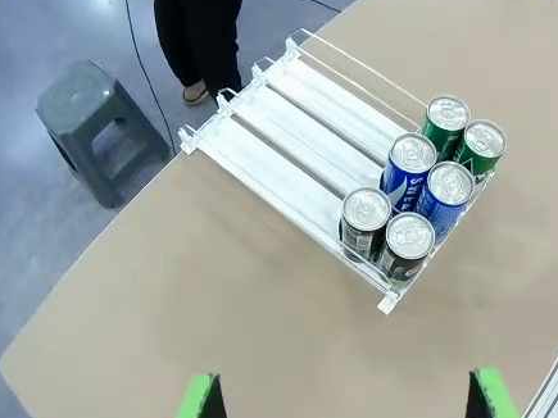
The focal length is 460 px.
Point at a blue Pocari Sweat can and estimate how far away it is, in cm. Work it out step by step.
Pixel: (412, 158)
Opposite edges: (387, 162), (426, 180)
Apparent size = sqrt((426 - 387)^2 + (180 - 162)^2) = 43 px
True size: about 4.6 cm
Depth = focal length * true size / apparent size = 460 * 4.6 / 43 = 49.2 cm
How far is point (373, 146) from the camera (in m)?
0.649
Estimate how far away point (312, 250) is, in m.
0.598
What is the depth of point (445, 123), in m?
0.508
